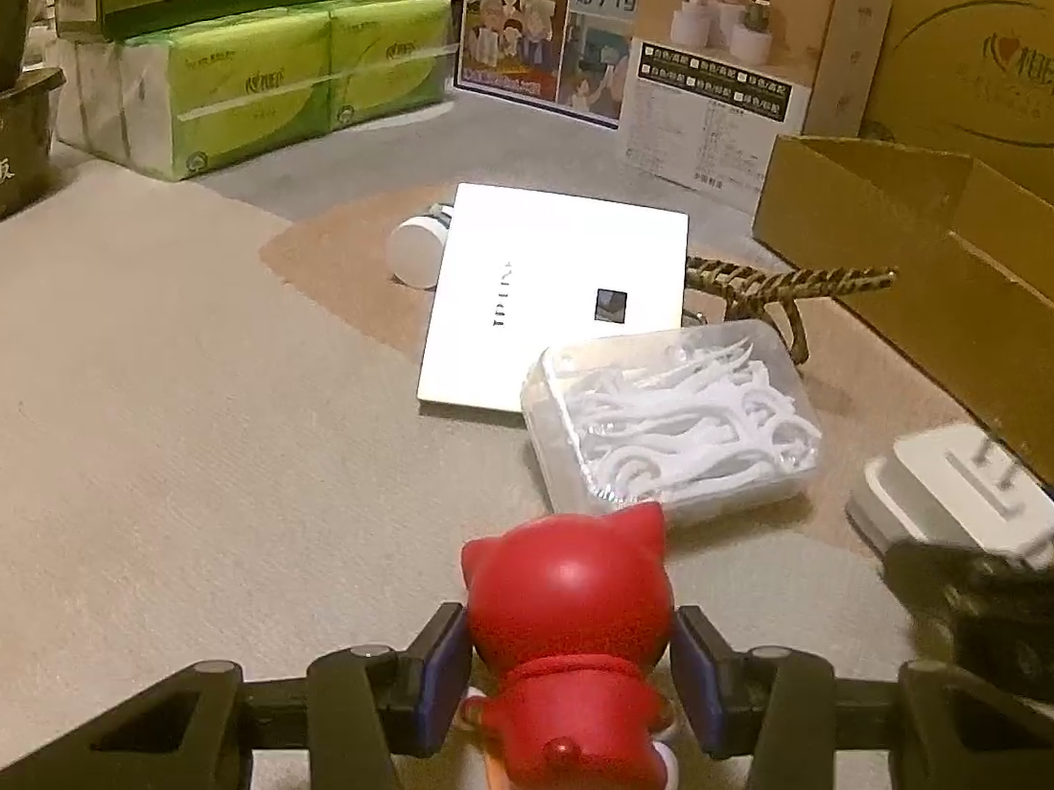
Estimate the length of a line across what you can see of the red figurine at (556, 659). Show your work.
Actual span ≈ 3.4 cm
Edges: (484, 661), (658, 657)
Span in the image = √((658 − 484)² + (661 − 657)²) = 174 px
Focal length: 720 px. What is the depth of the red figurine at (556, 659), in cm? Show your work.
Depth = focal length × actual span ÷ span in the image = 720 × 3.4 ÷ 174 = 14.1 cm
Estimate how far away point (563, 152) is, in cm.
47.5
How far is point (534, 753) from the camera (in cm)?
11.8
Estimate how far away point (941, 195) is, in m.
0.449
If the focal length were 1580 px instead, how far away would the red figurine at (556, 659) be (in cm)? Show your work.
Depth = focal length × actual span ÷ span in the image = 1580 × 3.4 ÷ 174 = 30.9 cm
